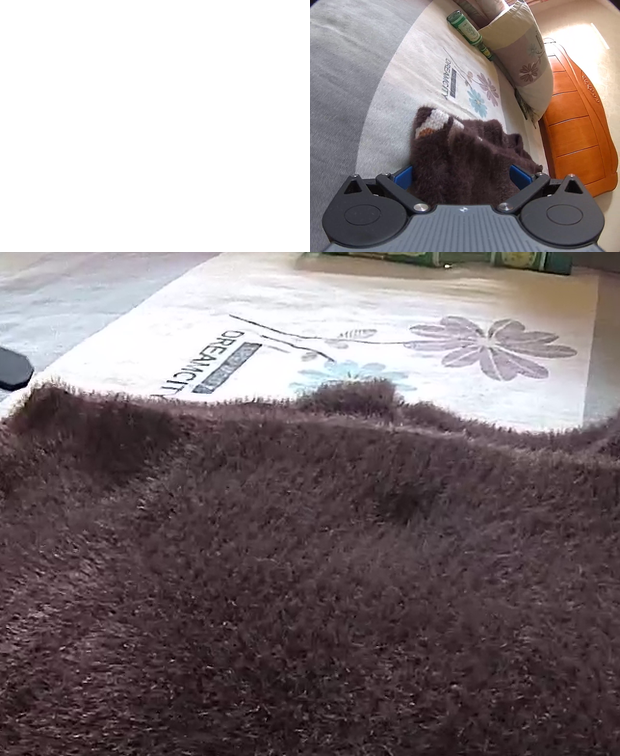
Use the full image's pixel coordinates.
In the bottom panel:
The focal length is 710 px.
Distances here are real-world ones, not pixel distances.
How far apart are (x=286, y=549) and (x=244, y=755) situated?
0.081m

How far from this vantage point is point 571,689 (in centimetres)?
19.1

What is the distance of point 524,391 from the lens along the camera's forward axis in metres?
0.440

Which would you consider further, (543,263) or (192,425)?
(543,263)

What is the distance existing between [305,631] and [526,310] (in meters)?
0.440

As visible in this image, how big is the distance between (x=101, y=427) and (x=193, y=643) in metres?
0.157

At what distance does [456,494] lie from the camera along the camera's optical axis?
10.43 inches

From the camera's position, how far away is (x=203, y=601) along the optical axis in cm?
23.8

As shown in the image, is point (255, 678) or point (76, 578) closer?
point (255, 678)

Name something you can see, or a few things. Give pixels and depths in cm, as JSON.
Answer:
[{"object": "fuzzy dark brown sweater", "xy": [388, 627], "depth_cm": 21.7}, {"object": "bed sheet", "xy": [138, 289], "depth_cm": 65.0}]

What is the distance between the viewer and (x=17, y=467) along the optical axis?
330 mm

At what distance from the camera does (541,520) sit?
0.248m

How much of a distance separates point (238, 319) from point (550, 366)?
0.235 meters

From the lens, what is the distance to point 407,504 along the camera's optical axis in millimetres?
265

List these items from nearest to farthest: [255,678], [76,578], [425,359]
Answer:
1. [255,678]
2. [76,578]
3. [425,359]

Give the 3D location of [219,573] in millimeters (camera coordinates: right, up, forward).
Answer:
(-31, -24, 247)

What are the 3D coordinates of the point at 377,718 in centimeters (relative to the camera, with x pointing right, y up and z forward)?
(1.9, -5.9, 19.4)

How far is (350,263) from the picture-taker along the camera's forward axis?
0.668 m
